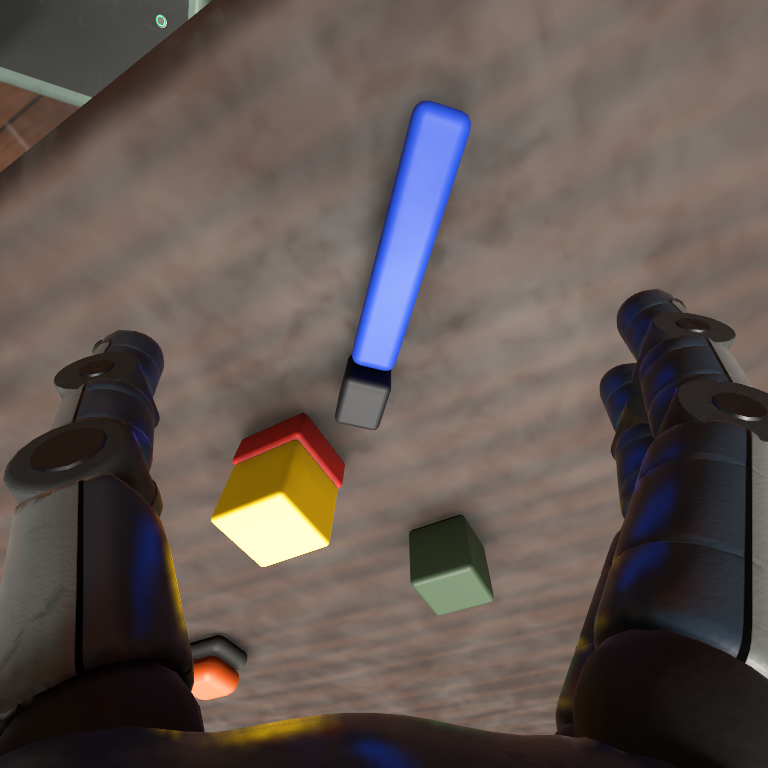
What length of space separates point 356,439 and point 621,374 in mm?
206

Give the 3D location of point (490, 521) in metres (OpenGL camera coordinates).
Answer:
(0.087, -0.113, -0.350)

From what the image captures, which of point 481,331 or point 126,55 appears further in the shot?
point 126,55

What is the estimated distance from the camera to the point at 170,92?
0.196m

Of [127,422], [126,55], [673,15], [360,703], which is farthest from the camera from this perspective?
[126,55]

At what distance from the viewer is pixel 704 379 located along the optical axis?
0.076 metres

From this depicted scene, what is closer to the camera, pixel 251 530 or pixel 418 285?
pixel 418 285

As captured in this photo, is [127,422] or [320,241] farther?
[320,241]

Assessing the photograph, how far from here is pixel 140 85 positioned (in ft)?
0.647

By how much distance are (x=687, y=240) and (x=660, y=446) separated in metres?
0.216

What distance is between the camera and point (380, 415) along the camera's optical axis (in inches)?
10.03

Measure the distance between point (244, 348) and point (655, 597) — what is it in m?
0.256

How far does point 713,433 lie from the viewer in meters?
0.063

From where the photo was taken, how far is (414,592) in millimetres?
407

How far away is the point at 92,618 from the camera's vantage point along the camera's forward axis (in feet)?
0.168

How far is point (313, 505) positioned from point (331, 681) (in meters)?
0.380

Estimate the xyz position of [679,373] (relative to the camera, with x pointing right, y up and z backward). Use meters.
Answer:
(0.056, 0.002, -0.081)

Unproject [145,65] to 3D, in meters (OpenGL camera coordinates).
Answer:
(-0.110, 0.147, -0.197)

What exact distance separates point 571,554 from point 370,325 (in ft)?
0.937

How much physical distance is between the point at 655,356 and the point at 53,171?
27.7 centimetres

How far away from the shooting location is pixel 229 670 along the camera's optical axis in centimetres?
44.4

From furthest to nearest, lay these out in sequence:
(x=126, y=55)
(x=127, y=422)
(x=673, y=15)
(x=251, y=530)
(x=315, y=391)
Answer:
1. (x=126, y=55)
2. (x=315, y=391)
3. (x=251, y=530)
4. (x=673, y=15)
5. (x=127, y=422)

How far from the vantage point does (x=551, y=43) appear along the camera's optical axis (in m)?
0.184
